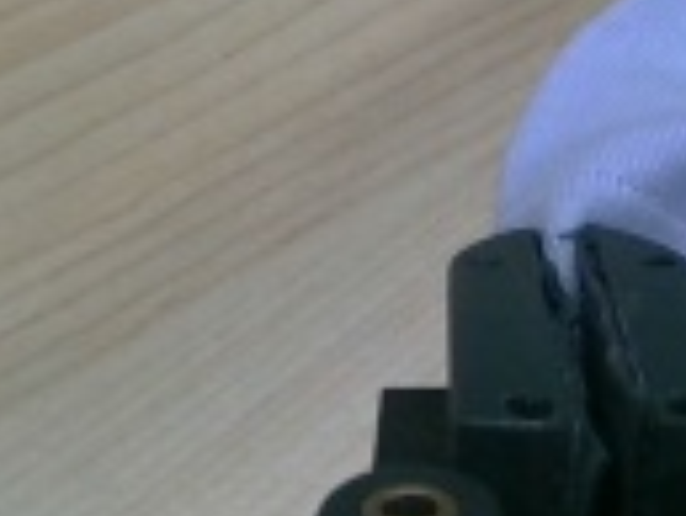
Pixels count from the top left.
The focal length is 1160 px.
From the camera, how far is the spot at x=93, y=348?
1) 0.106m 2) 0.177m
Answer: 2) 0.177m
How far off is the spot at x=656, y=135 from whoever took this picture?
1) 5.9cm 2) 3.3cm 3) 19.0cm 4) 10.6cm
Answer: 4) 10.6cm
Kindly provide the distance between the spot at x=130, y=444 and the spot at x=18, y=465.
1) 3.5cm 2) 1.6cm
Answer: 2) 1.6cm
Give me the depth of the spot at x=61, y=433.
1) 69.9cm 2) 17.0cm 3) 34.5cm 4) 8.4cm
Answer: 2) 17.0cm
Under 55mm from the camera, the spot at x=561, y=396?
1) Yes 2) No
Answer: 2) No
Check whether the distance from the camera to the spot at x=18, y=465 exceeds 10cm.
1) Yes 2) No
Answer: 1) Yes
